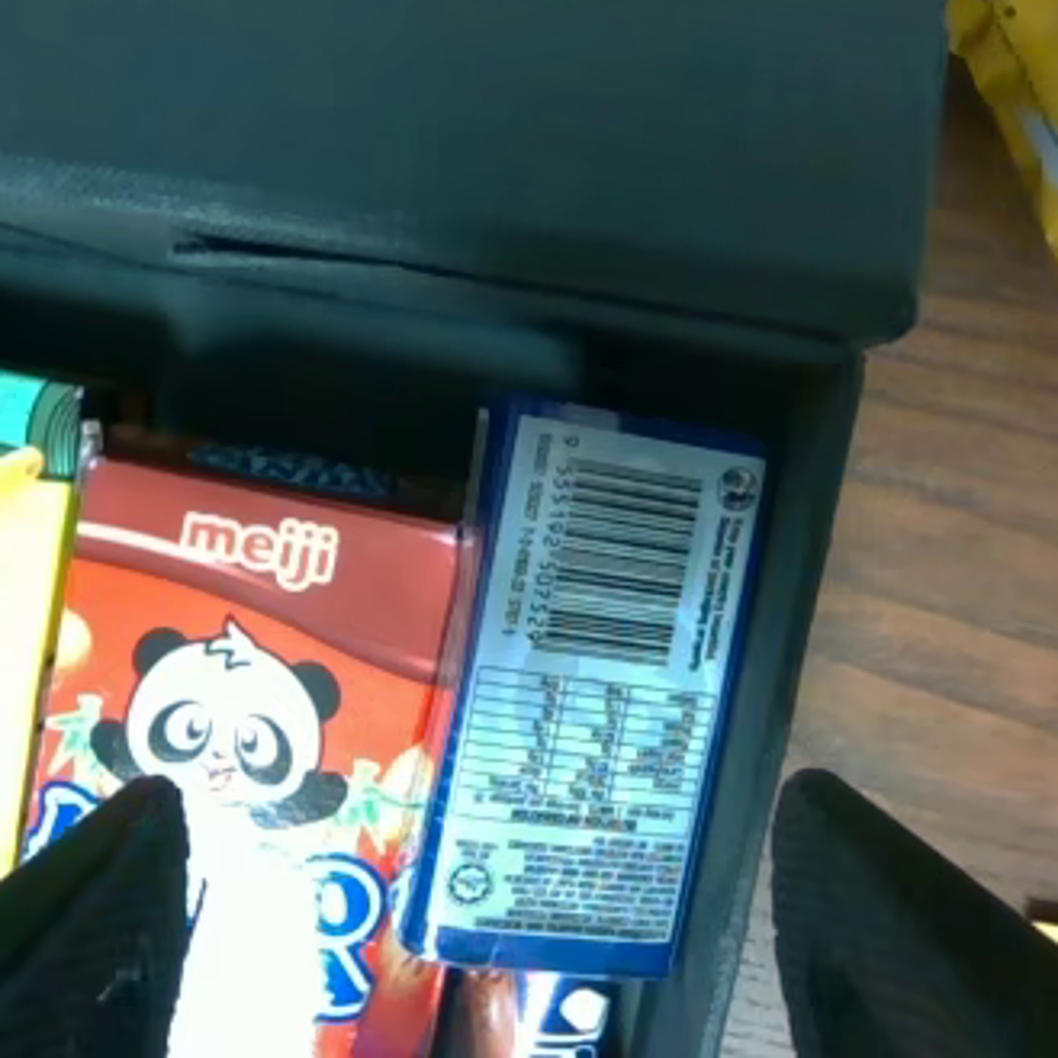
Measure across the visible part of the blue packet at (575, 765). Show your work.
Real size: about 7.4 cm
Edges: (540, 969), (636, 418)
Apparent size = sqrt((636 - 540)^2 + (969 - 418)^2) = 559 px
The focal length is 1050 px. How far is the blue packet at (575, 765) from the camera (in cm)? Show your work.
Depth = focal length * real size / apparent size = 1050 * 7.4 / 559 = 13.9 cm
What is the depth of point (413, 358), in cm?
19.1
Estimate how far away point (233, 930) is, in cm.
15.6
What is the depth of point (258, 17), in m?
0.122
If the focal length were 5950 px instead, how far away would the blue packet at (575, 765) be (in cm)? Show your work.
Depth = focal length * real size / apparent size = 5950 * 7.4 / 559 = 78.8 cm
